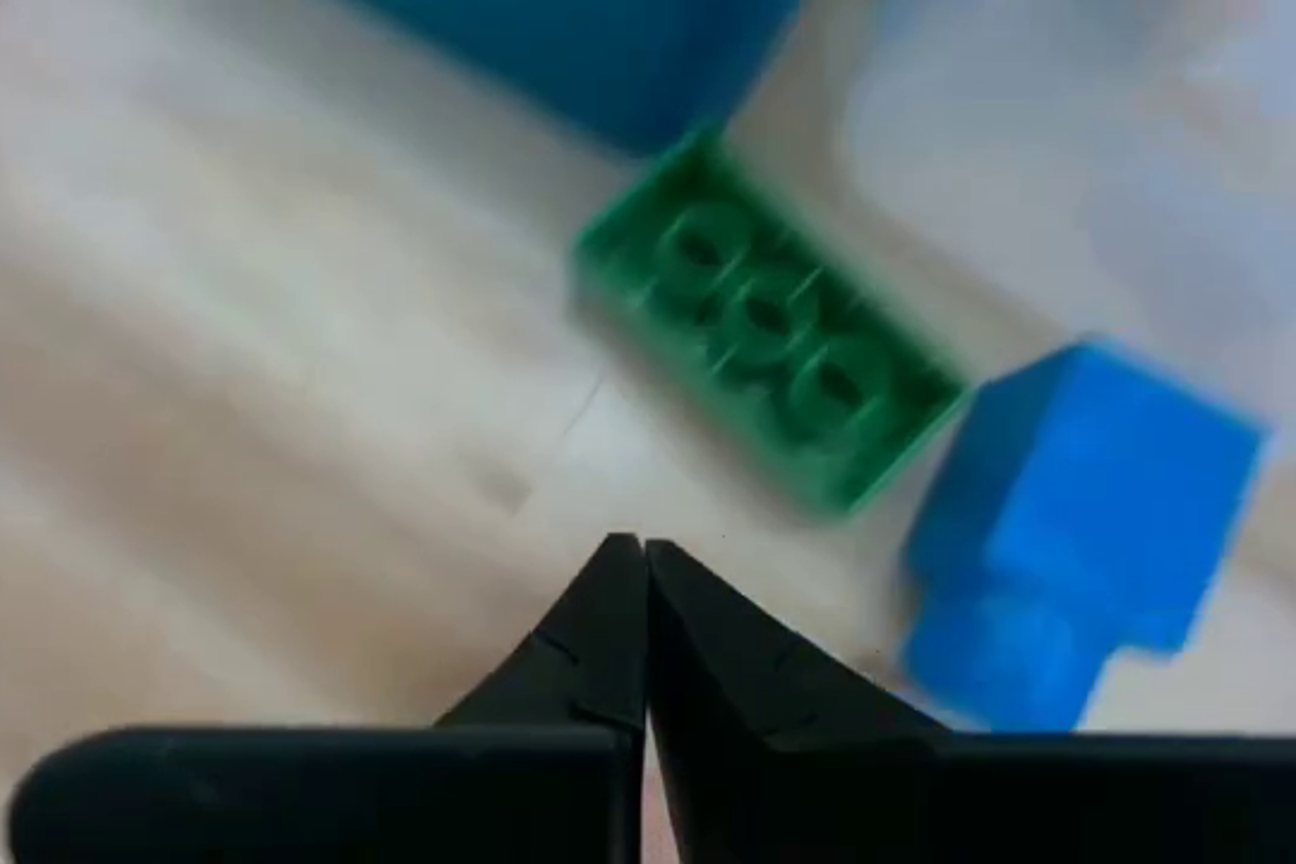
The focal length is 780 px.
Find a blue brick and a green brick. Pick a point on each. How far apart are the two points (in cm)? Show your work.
Blue brick: pixel (1088, 490), depth: about 11.3 cm
Green brick: pixel (747, 308), depth: about 13.2 cm
Offset in the image plane: about 5.4 cm
Depth offset = 13.2 - 11.3 = 1.9 cm
Distance = sqrt(offset in the image plane^2 + depth offset^2) = sqrt(5.4^2 + 1.9^2) = 5.7 cm
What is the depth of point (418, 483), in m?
0.15
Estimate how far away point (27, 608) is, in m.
0.14
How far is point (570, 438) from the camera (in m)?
0.15
